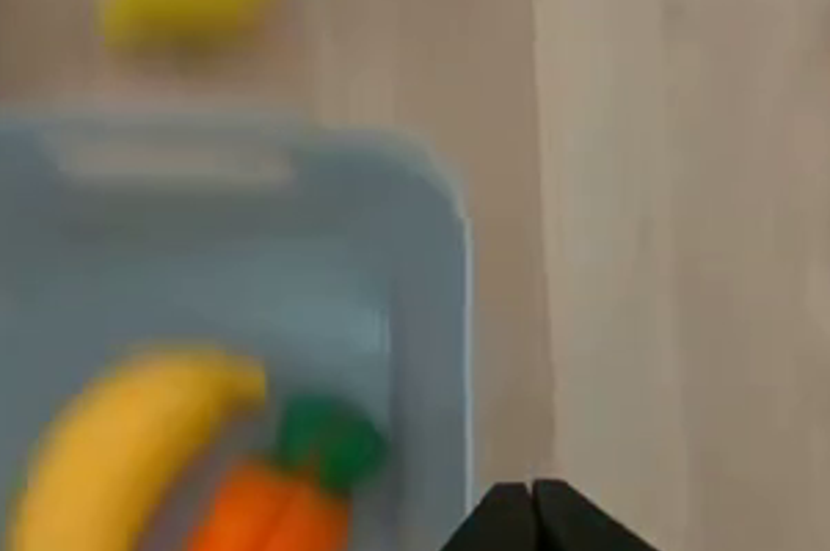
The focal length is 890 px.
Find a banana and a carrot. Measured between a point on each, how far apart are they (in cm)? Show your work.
Banana: at (144, 417), depth ≈ 24.8 cm
Carrot: at (274, 535), depth ≈ 25.0 cm
Gap in the image plane ≈ 4.9 cm
Depth gap = 25.0 - 24.8 = 0.2 cm
Distance = √(gap in the image plane² + depth gap²) = √(4.9² + 0.2²) = 4.9 cm
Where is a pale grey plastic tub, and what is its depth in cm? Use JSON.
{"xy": [64, 241], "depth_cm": 26.5}
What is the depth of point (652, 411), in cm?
31.1
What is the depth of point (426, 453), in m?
0.273
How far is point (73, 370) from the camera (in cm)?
26.8
